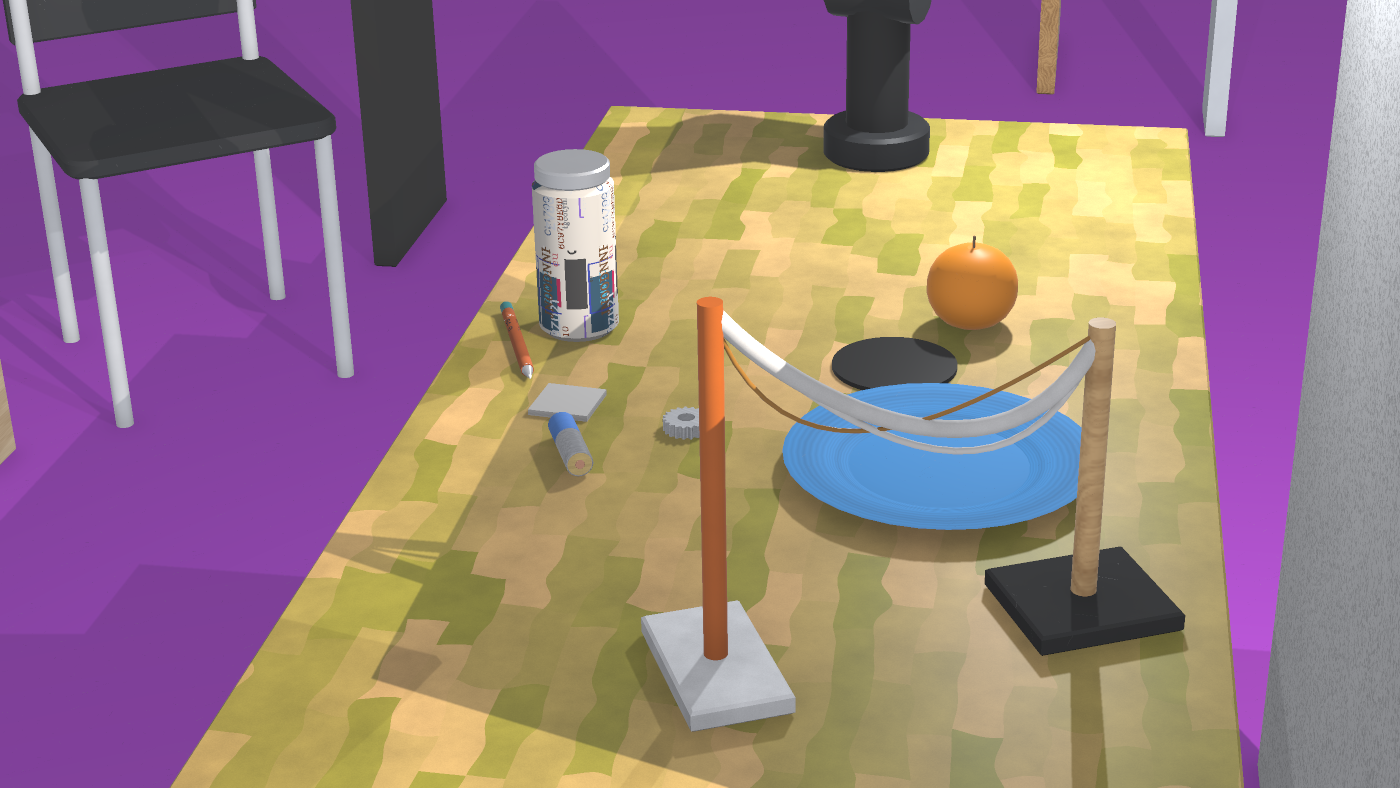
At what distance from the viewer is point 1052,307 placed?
189.6cm

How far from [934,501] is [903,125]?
28.85 inches

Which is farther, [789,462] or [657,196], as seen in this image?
[657,196]

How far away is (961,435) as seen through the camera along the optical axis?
1.358 metres

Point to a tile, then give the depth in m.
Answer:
[567,401], 1.734 m

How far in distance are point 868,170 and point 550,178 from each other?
0.517 metres

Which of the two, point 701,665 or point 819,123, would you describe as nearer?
point 701,665

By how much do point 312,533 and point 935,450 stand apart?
6.549 feet

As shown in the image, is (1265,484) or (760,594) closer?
(760,594)

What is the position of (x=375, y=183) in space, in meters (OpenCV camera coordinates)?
(-0.608, -0.395, 4.053)

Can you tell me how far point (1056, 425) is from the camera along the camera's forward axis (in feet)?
5.462

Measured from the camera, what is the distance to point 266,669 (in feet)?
4.599

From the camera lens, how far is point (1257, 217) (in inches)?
168.42

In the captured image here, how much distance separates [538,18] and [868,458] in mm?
4134

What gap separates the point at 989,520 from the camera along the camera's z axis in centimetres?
153.3

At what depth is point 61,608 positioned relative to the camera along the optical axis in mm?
3035

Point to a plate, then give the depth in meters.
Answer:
(932,478), 1.610 meters

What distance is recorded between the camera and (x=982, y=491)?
159.1cm

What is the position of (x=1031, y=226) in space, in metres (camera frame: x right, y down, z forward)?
(0.317, -0.160, 2.067)
